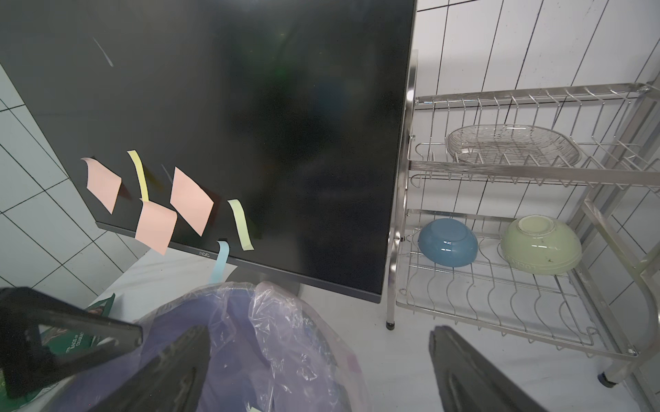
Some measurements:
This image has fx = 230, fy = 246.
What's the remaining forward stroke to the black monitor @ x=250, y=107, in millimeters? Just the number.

196

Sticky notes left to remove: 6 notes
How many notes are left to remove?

There are 6 notes left to remove.

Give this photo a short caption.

Monitor with sticky notes beside a dish rack

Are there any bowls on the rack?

Yes, on the lower shelf.

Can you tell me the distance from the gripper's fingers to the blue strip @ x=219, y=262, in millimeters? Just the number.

315

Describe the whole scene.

A large black monitor with pink, yellow, green and blue sticky notes along its lower edge stands on a white surface. To its right is a metal wire rack with a clear oval dish on the upper shelf and a blue bowl and a green bowl below. A bin with a purple interior and a clear plastic liner is in front, and white tiles cover the wall behind.

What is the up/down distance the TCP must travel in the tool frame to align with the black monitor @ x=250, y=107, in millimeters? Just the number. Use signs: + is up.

67

